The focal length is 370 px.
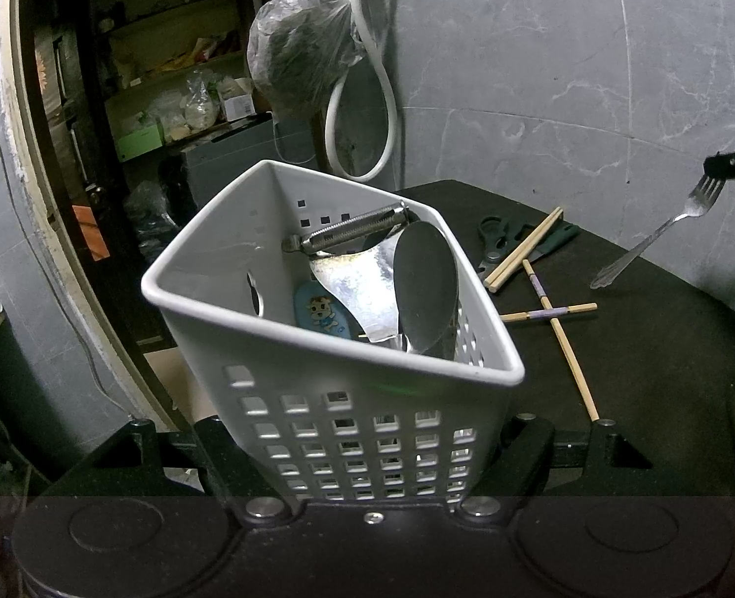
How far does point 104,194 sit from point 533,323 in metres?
1.615

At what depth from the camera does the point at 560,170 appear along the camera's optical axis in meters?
0.458

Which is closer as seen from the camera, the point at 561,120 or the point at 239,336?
the point at 239,336

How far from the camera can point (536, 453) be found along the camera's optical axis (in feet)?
0.256

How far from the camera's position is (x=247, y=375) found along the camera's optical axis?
77 mm

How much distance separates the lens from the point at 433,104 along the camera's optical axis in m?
0.659

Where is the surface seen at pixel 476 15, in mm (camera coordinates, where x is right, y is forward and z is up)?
(171, 450, 460)

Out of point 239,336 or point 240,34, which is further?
point 240,34

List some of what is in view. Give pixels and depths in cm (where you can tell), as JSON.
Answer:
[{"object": "white perforated basket", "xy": [330, 337]}, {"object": "plastic bag", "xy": [301, 55], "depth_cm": 56.7}, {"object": "metal peeler", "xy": [350, 233], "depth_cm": 17.4}, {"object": "small blue cartoon spoon", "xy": [321, 312]}, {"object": "metal spatula", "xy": [355, 287]}, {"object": "white hose", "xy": [391, 119], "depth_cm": 75.3}]

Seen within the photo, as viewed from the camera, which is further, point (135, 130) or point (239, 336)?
point (135, 130)

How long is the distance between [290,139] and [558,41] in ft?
3.045

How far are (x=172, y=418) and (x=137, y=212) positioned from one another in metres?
1.038

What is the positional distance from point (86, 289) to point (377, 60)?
0.856m

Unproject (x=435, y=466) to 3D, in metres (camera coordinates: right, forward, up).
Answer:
(0.018, 0.091, -0.045)

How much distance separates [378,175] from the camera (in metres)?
0.887

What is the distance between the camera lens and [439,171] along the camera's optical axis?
74.2 cm

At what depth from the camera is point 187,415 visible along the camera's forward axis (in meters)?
1.220

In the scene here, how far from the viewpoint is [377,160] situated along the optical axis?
86.0 centimetres
